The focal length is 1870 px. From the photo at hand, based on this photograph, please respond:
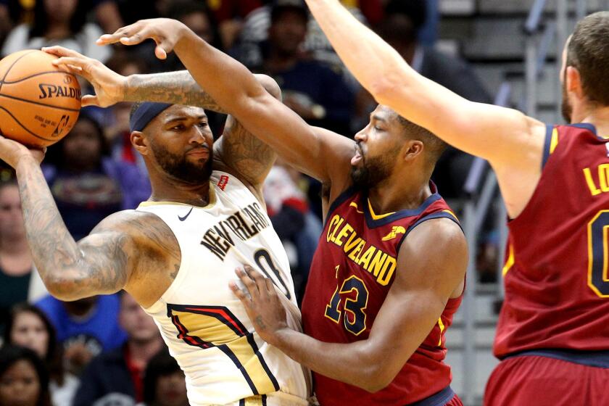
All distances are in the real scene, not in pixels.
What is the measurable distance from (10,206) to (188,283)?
22.3 ft

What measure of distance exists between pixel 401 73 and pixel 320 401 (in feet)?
7.87

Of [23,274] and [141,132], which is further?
[23,274]

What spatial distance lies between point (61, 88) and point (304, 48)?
34.8 ft

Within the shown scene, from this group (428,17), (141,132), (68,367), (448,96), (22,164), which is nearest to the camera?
(448,96)

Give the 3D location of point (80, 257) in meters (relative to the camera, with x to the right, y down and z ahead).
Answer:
(-0.85, 0.21, 7.12)

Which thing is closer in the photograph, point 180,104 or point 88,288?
point 88,288

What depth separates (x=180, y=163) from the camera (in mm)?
8547

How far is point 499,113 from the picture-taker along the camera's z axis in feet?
20.4

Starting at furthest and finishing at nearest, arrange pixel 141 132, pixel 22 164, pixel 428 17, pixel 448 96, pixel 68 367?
pixel 428 17 → pixel 68 367 → pixel 141 132 → pixel 22 164 → pixel 448 96

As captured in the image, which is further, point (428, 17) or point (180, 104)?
point (428, 17)

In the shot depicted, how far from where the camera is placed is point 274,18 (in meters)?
17.7

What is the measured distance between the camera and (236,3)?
1977 cm

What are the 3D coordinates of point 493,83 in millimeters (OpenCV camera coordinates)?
(1973, -1254, 19516)

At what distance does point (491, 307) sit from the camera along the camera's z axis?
53.3 ft

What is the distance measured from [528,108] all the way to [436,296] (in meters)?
7.64

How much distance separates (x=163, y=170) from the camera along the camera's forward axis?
8.68 m

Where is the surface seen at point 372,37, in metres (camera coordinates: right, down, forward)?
(0.23, -0.56, 6.29)

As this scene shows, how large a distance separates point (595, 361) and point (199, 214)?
245cm

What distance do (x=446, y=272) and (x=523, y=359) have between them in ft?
2.88

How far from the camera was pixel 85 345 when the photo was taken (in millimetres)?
14297

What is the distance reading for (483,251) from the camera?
17.1 m

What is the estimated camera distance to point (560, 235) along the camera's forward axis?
6422mm
